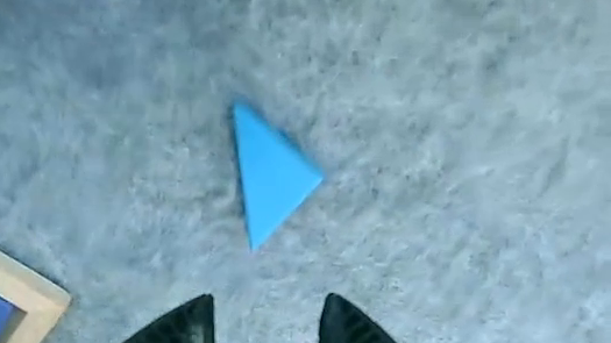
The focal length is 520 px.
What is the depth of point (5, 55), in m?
0.157
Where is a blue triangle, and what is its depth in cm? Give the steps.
Position in the image: (278, 176)
Edge pixels: (241, 177), (317, 167)
Size in the image = sqrt((317 - 241)**2 + (177 - 167)**2) = 77 px
Actual size ~ 2.3 cm
Distance from the camera = focal length * actual size / size in the image = 520 * 2.3 / 77 = 15.5 cm
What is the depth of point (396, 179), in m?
0.168
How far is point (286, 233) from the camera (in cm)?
17.7
